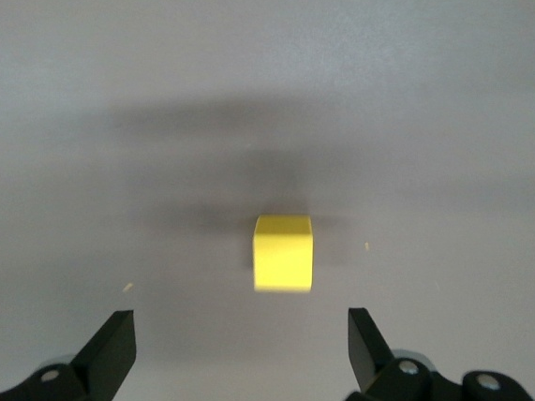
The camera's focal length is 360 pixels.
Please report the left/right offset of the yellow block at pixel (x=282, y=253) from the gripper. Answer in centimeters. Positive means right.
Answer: +2.6
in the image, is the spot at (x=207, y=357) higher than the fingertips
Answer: no
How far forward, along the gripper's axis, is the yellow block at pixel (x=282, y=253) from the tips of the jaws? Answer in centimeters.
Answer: 13.3
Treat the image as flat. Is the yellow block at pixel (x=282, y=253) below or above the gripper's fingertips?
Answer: above
